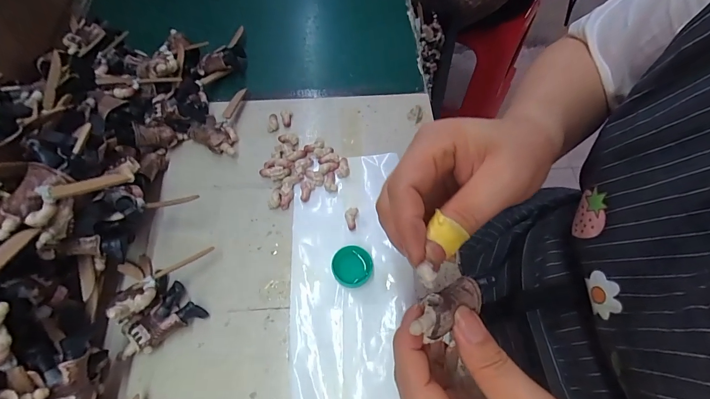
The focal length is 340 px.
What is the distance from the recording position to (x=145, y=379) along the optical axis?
0.25 m

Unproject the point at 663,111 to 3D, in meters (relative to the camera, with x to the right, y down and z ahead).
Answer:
(0.203, -0.058, 0.226)

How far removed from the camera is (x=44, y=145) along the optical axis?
225mm

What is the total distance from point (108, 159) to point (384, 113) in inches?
9.75

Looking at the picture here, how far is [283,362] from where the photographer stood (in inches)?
10.04

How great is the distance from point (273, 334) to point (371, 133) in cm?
20.2

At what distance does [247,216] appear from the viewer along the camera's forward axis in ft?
1.00

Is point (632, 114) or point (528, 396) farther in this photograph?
point (632, 114)

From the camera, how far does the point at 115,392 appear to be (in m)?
0.25

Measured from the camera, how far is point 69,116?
26.1cm

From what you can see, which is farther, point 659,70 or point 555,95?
point 555,95

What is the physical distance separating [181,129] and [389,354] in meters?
0.28

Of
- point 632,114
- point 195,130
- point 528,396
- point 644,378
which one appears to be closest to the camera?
point 528,396

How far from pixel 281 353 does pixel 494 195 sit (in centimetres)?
19.0

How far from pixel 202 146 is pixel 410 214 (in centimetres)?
24.4

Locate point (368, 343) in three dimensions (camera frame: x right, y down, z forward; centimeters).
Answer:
(1.0, 10.9, 26.0)

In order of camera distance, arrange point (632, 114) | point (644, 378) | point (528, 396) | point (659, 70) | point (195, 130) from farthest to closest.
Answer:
point (195, 130) > point (632, 114) > point (659, 70) > point (644, 378) > point (528, 396)

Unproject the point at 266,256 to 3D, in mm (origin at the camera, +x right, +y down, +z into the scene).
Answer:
(-75, 48, 291)

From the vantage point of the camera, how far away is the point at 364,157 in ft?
1.08

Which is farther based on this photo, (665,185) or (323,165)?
(323,165)

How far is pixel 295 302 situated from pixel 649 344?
230 millimetres

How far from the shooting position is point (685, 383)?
175mm

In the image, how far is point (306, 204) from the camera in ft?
1.01
